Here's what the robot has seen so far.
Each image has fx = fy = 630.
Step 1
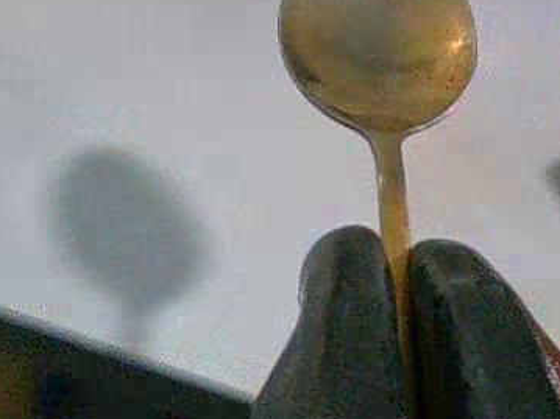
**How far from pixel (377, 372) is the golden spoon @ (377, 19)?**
approx. 3.4 inches

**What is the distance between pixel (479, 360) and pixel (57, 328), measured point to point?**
approx. 4.4 inches

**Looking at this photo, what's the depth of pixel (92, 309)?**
approx. 6.1 inches

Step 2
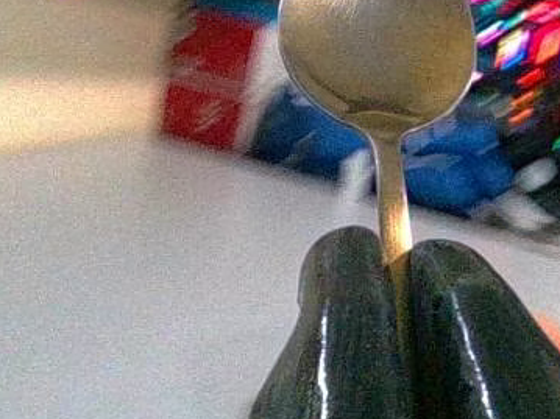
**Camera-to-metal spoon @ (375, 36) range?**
approx. 5.0 inches

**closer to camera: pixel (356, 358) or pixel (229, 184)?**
pixel (356, 358)

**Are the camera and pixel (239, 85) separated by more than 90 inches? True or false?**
false

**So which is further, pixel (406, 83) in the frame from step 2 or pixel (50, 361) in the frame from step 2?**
pixel (50, 361) in the frame from step 2

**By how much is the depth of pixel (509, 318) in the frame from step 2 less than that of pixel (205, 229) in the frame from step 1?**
4.4 inches

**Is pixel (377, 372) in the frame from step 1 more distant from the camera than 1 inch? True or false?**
true

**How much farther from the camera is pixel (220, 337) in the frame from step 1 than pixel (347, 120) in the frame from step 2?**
1.0 inches

